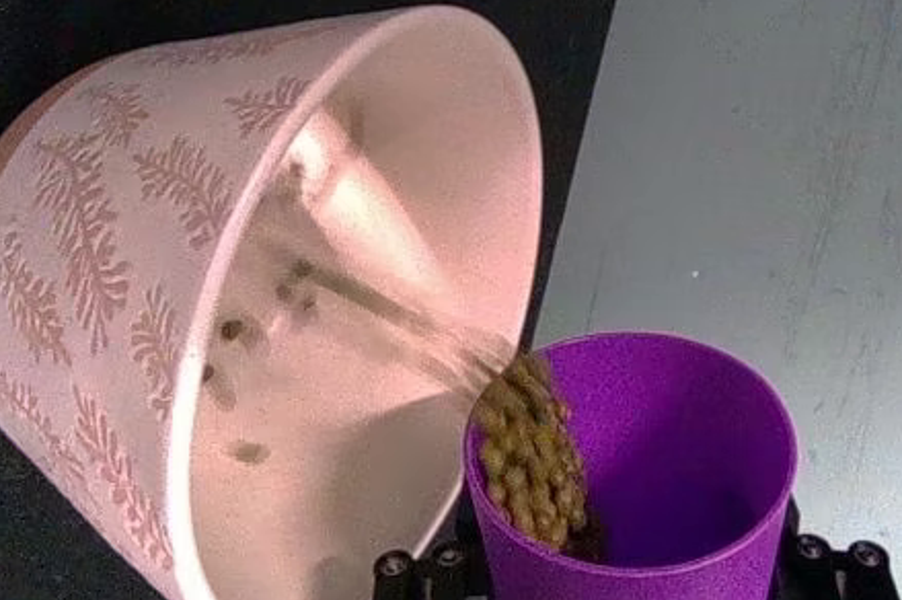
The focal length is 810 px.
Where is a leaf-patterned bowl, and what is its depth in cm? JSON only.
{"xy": [95, 218], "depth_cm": 12.8}
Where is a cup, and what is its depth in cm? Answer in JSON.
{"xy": [633, 494], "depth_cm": 16.4}
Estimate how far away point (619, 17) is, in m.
0.81
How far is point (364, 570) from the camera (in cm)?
18.4
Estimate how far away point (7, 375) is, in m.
0.14
